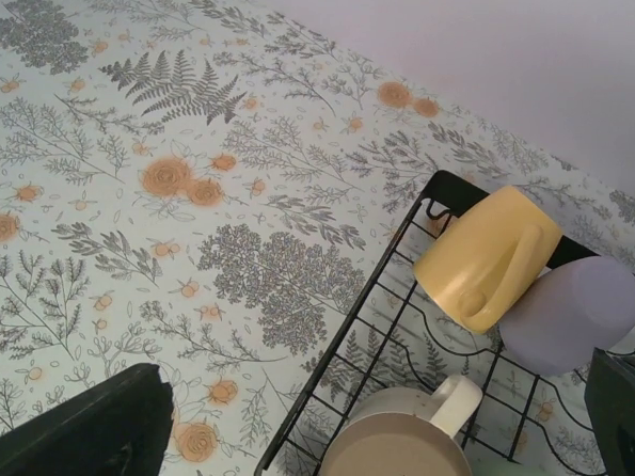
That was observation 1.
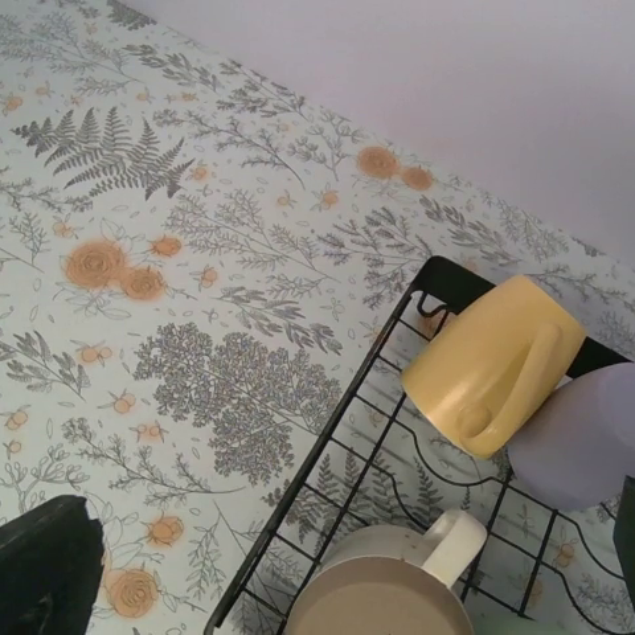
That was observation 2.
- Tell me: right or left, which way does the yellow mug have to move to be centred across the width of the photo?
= left
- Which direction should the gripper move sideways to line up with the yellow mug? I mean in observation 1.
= right
